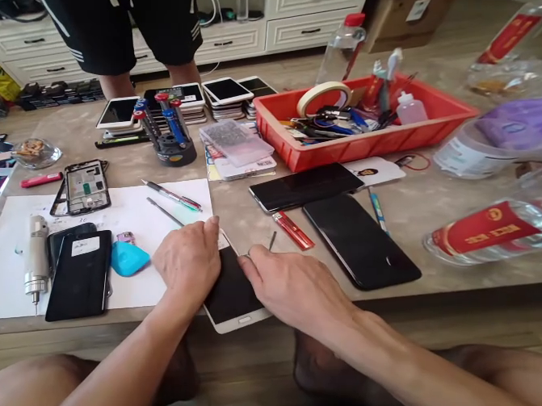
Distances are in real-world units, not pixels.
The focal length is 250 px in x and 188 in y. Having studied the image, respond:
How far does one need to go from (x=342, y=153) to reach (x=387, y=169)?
0.082 metres

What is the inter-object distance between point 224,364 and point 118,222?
56.7cm

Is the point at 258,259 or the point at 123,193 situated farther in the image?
the point at 123,193

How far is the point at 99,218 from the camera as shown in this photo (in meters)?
0.368

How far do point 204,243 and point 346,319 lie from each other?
0.165 meters

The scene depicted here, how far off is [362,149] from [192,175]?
290 millimetres

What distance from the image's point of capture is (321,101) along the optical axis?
0.543 metres

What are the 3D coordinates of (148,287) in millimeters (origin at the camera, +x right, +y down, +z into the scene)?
(-157, 147, 303)

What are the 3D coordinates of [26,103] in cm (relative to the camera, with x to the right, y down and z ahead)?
(-143.7, -79.3, 117.7)

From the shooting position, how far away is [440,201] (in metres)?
0.447

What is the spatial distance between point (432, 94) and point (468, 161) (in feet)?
0.532

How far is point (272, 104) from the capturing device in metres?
0.504

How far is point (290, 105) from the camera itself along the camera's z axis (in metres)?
0.526

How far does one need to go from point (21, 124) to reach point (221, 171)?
5.238ft

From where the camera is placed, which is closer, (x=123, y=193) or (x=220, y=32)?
(x=123, y=193)

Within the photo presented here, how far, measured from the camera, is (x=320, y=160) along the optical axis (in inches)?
17.59

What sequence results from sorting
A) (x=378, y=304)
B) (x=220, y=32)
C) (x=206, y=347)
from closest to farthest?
(x=206, y=347), (x=378, y=304), (x=220, y=32)

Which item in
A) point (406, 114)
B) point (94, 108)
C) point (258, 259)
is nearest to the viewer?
point (258, 259)

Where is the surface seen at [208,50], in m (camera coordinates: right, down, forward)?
(-0.349, -1.158, 1.373)

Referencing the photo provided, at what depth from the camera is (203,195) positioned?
1.352 ft

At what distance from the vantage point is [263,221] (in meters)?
0.391

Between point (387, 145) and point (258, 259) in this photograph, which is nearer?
point (258, 259)

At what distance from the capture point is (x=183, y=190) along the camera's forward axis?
0.411 meters
